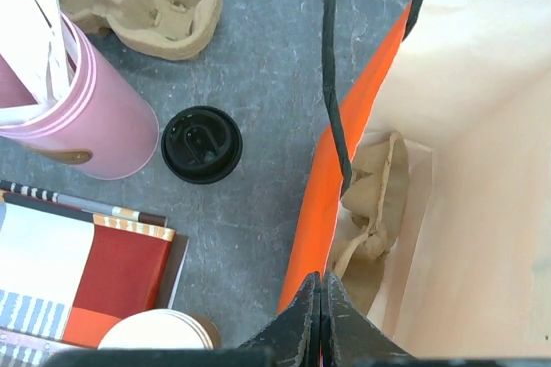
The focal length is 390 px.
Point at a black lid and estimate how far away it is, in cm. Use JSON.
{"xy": [201, 147], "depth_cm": 42.6}
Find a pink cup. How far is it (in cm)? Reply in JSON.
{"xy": [101, 130], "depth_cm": 34.2}
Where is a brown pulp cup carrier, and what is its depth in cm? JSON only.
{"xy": [167, 23], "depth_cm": 43.8}
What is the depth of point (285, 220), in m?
0.44
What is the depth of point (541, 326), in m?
0.21
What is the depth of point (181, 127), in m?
0.43
